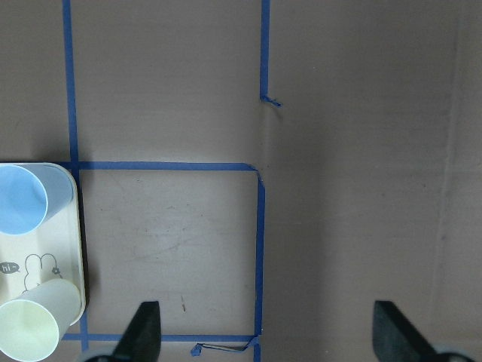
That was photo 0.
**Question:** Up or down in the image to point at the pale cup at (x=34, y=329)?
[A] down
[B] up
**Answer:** A

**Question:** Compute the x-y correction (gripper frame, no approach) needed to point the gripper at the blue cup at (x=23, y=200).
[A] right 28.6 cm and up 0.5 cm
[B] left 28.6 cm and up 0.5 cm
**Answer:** B

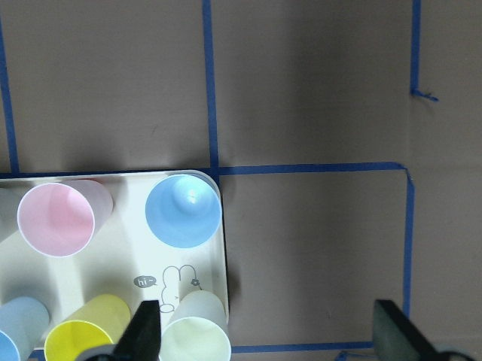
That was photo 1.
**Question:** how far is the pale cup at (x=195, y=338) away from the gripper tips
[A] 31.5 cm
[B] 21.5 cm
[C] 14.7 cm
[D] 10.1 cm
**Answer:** A

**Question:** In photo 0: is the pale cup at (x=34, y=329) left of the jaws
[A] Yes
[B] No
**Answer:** A

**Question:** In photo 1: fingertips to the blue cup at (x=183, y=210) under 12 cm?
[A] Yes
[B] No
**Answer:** B

